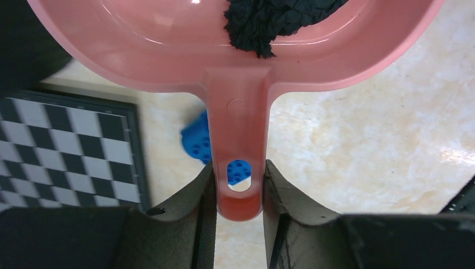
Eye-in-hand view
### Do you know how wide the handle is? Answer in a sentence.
I'd estimate 26 mm.

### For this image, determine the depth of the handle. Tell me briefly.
About 108 mm from the camera.

